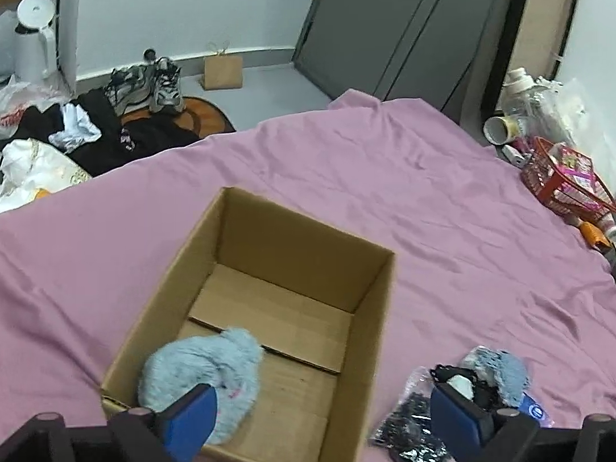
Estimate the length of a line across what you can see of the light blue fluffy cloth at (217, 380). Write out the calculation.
True size: about 6.9 cm
Opposite edges: (160, 348), (254, 402)
Size in pixels = sqrt((254 - 160)^2 + (402 - 348)^2) = 108 px
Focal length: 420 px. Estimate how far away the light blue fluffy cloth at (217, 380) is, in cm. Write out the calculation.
Depth = focal length * true size / size in pixels = 420 * 6.9 / 108 = 26.8 cm
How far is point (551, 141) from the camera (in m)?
0.755
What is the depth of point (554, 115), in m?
0.735
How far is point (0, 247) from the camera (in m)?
0.306
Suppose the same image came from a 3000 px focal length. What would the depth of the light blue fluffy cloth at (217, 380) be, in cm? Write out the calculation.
Depth = focal length * true size / size in pixels = 3000 * 6.9 / 108 = 191.7 cm
